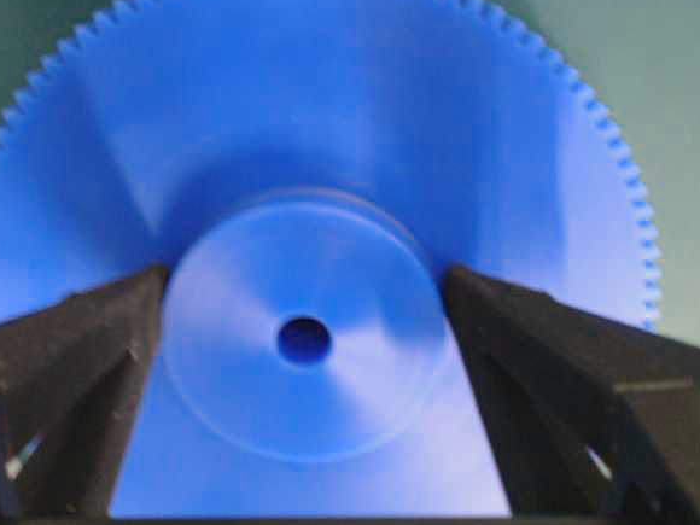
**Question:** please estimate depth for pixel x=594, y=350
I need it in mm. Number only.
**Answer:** 106

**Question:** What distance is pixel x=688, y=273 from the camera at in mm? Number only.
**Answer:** 184

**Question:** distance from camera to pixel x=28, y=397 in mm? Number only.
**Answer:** 100

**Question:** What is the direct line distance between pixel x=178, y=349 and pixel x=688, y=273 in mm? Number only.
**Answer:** 120

